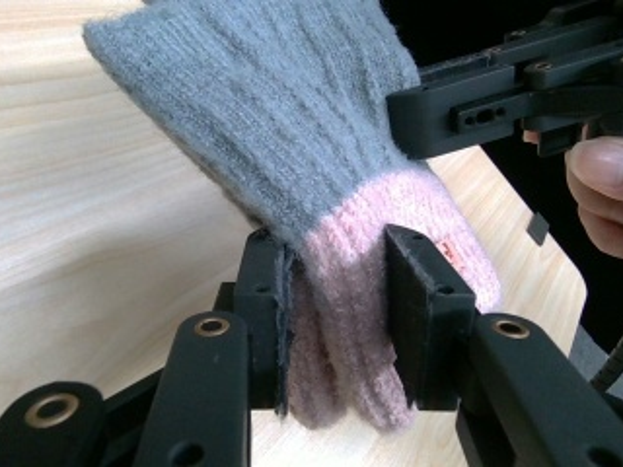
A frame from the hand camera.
Is the spot at pixel (30, 84) farther from the camera than the spot at pixel (314, 141)? Write 1 for yes and 0 for no.
1
Work out how far the spot at pixel (417, 384) is from the camera's viewpoint. Roughly is fine.
About 8 cm.
Depth-wise, the spot at pixel (191, 22) or the spot at pixel (565, 117): which comes first?
The spot at pixel (191, 22) sits closer.
From the camera's point of view, is the spot at pixel (28, 228) more than 40 cm away? Write 1 for yes and 0 for no.
0
Guess how far the spot at pixel (474, 78) is from the lens. Roughly is fine.
Roughly 13 cm.
How far apart are the spot at pixel (565, 117) and the spot at pixel (30, 84) in real space, point to point? Roughly is fine.
Somewhere around 24 cm.
how far is it the spot at pixel (28, 228) to the spot at pixel (474, 78)
Roughly is fine.
19 cm
